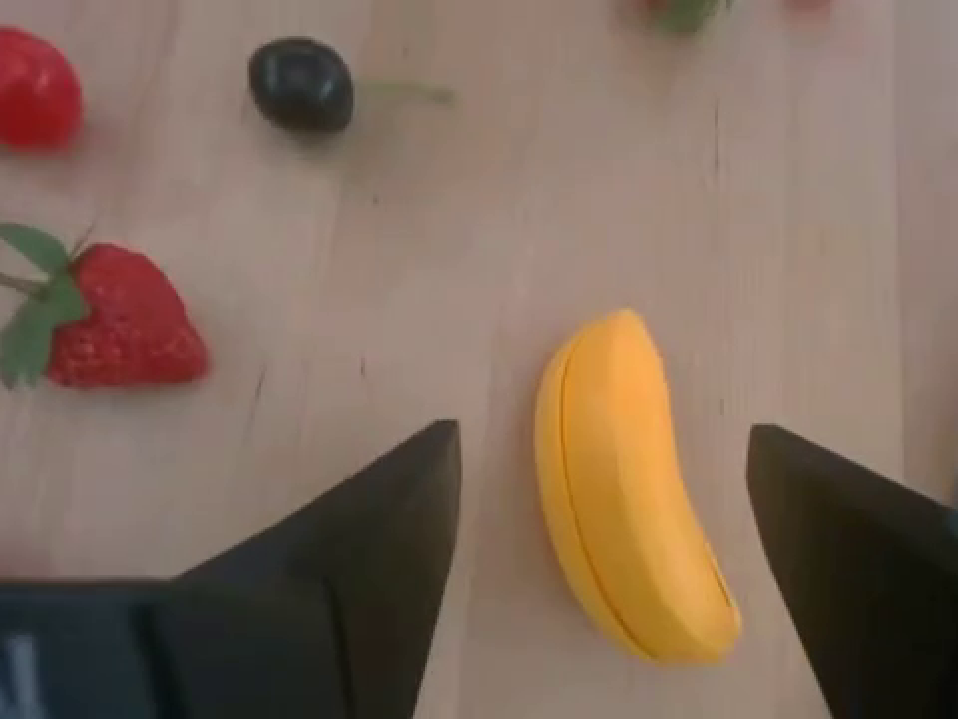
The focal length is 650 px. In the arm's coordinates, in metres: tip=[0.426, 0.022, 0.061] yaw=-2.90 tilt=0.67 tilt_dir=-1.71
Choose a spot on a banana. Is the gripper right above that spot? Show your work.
Banana: pixel (627, 490)
Spot straight below the gripper: (508, 489)
Error right in the picture: about 0.021 m
Error up in the picture: about -0.002 m
Picture right, in the arm's axes = (cos(yaw), sin(yaw)) = (cos(-2.90), sin(-2.90)) = (-0.971, -0.239)
Picture up, in the arm's axes = (-sin(yaw), cos(yaw)) = (0.239, -0.971)
Move = error right * picture right + error up * picture up = 0.021 * (-0.971, -0.239) + (-0.002) * (0.239, -0.971) = (-0.021, -0.003) m
Goal = tip + move = (0.426, 0.022) + (-0.021, -0.003) = (0.405, 0.019) m
Distance to move = sqrt((-0.021)^2 + (-0.003)^2) = 0.021 m
Lined up (within 0.02 m)? 0.021 >= 0.02, so no
